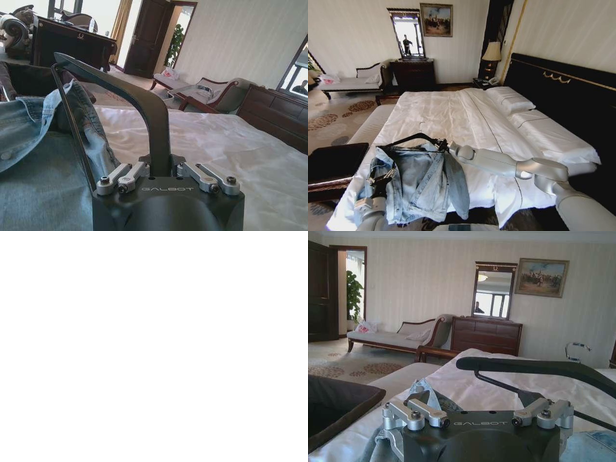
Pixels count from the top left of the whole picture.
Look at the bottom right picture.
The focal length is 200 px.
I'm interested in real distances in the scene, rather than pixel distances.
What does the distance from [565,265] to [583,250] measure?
1.074ft

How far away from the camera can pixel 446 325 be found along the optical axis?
131.41 inches

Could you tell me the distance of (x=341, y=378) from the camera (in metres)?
2.358

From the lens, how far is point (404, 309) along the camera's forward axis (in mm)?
3932

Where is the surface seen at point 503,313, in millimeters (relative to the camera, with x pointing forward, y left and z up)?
(3484, -744, 583)

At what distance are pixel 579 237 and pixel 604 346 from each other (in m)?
1.797

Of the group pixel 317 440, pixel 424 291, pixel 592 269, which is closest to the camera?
pixel 317 440

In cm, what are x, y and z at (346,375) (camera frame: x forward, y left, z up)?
(246.2, 146.5, -37.0)

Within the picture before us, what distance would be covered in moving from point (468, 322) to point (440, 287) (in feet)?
3.337

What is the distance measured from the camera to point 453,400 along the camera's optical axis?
0.744 meters

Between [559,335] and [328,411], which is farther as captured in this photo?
[559,335]

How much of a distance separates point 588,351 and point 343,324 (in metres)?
5.205

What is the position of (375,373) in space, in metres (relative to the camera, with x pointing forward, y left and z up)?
(2.653, 1.185, -0.365)

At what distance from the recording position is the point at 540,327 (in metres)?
3.393

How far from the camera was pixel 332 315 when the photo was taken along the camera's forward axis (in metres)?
4.251

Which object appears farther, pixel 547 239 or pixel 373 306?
pixel 373 306

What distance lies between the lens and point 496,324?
311.3cm

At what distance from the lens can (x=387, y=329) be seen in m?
4.071

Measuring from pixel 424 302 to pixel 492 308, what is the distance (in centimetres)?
131.3

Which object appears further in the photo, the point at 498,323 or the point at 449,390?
the point at 498,323

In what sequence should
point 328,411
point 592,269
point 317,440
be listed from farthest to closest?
1. point 592,269
2. point 328,411
3. point 317,440

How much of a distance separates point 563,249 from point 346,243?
4132 millimetres

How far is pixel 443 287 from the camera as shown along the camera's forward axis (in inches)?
145.38
